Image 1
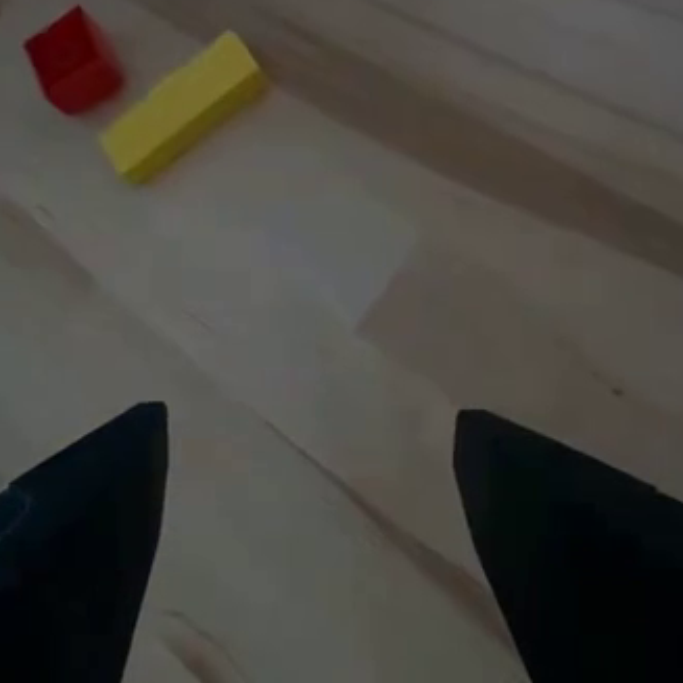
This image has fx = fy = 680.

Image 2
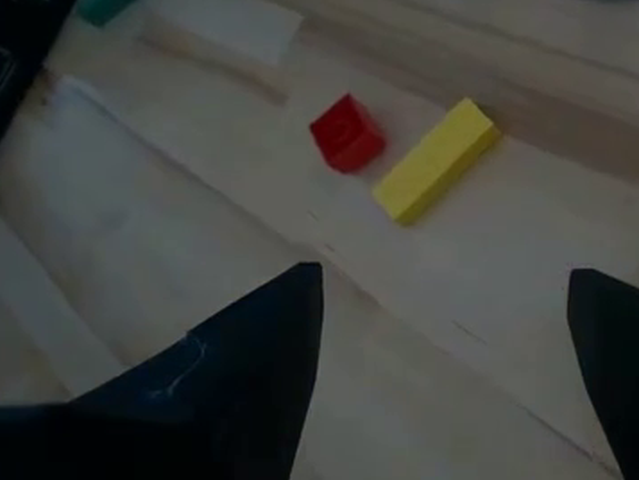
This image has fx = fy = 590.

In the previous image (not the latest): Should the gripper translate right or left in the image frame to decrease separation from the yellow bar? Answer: left
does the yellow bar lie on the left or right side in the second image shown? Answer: right
